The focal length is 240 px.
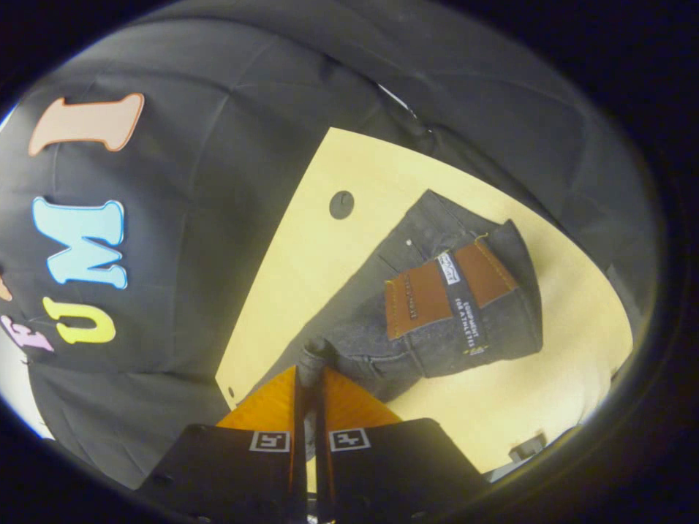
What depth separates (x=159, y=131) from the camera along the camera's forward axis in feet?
0.966

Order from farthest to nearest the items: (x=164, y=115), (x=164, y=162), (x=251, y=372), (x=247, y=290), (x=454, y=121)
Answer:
(x=247, y=290) → (x=251, y=372) → (x=454, y=121) → (x=164, y=162) → (x=164, y=115)

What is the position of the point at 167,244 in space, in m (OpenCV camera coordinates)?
(-0.477, -0.058, 0.480)

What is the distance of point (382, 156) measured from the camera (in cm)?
36.2

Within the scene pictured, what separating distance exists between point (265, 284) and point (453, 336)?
1.815 ft

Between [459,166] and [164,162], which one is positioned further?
[459,166]

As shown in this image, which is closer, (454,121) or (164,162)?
(164,162)

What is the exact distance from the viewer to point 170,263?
1.715 ft

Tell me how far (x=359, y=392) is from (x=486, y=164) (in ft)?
2.438

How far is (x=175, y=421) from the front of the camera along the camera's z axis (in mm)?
732

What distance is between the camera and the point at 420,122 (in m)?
0.617

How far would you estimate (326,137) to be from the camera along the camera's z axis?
0.460 metres

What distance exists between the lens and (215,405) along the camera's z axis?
96.6 centimetres

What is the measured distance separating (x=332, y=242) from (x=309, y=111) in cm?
38.8

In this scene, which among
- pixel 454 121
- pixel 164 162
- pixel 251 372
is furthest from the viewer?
pixel 251 372

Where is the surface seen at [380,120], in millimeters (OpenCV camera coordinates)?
(118, -487, 591)

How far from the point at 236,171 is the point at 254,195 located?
9.4 centimetres

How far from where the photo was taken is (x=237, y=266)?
68.1 centimetres

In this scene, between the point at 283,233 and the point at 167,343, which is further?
the point at 167,343

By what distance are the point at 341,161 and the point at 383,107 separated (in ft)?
1.130

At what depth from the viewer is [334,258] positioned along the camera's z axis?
0.430m

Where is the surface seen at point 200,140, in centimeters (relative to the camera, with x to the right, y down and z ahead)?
(-30.9, -31.2, 37.2)

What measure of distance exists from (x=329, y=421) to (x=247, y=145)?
0.583 m
